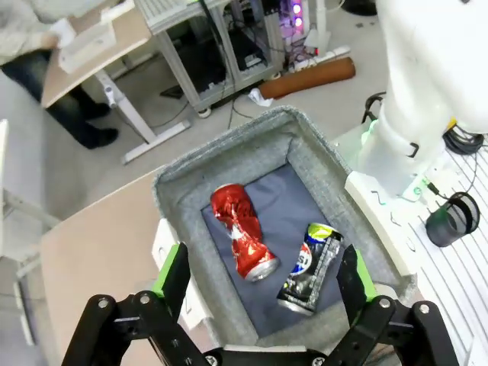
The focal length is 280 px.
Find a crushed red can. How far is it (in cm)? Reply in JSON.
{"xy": [256, 262], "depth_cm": 33.1}
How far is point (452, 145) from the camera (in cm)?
52.4
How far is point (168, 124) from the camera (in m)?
1.69
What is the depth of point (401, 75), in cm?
29.4
